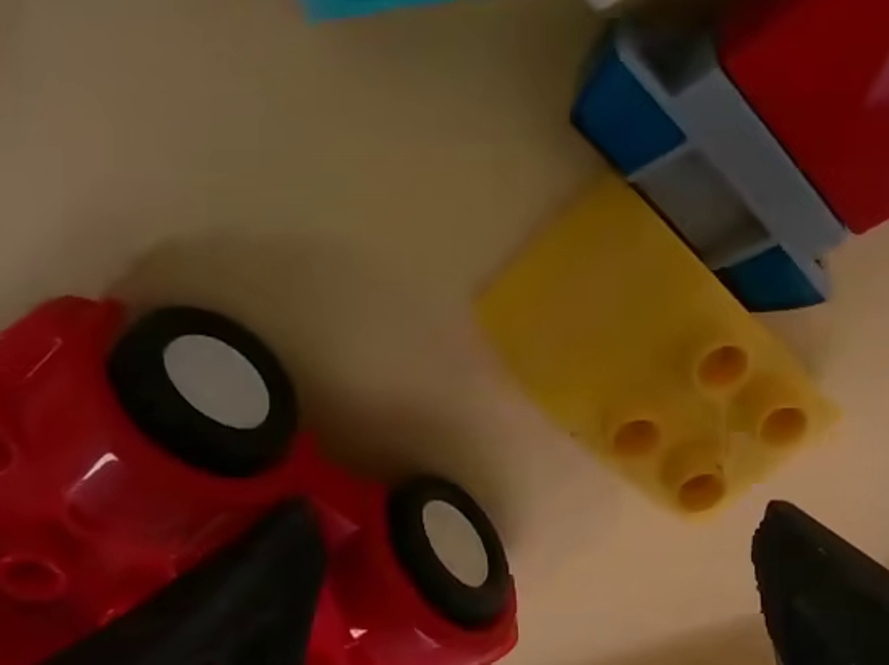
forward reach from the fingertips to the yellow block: 1.2 centimeters
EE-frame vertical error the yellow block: up: 2.7 centimeters
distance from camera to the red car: 7.6 centimeters
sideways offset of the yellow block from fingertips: right: 1.3 centimeters
